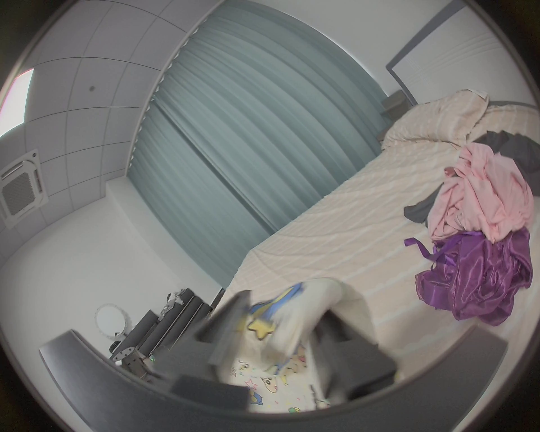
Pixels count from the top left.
Could you estimate how much farther the surface at (x=173, y=302) is from the camera than the surface at (x=162, y=126)? (in m)
=> ~0.23 meters
Is the surface at (x=255, y=162) farther from the camera than the surface at (x=290, y=228)? Write 1 for yes and 0 for no.
=> 1
Of the two, the surface at (x=174, y=129) and the surface at (x=186, y=282), which one is farther back?
=> the surface at (x=186, y=282)
